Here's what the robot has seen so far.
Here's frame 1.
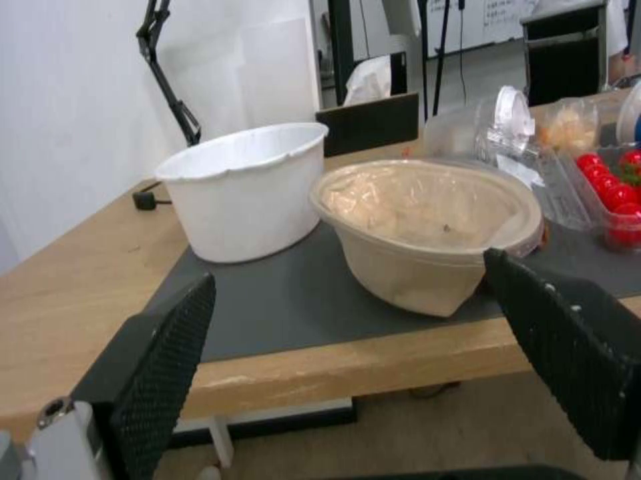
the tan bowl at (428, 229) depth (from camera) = 0.31 m
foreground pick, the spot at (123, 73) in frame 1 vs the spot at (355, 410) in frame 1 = The spot at (123, 73) in frame 1
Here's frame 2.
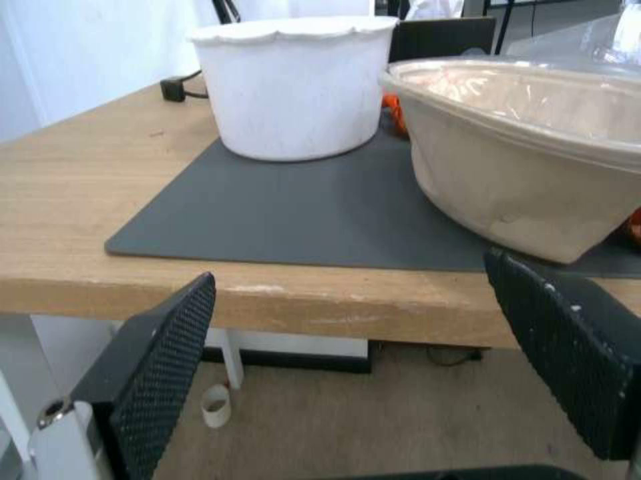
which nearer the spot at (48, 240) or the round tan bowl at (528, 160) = The round tan bowl at (528, 160)
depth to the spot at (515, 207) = 0.17 m
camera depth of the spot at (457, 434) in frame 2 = 0.90 m
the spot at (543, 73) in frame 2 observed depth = 0.25 m
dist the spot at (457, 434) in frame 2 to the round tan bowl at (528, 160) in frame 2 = 0.90 m
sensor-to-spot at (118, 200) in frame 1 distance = 0.75 m
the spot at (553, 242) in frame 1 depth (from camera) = 0.31 m
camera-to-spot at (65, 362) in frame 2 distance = 0.92 m
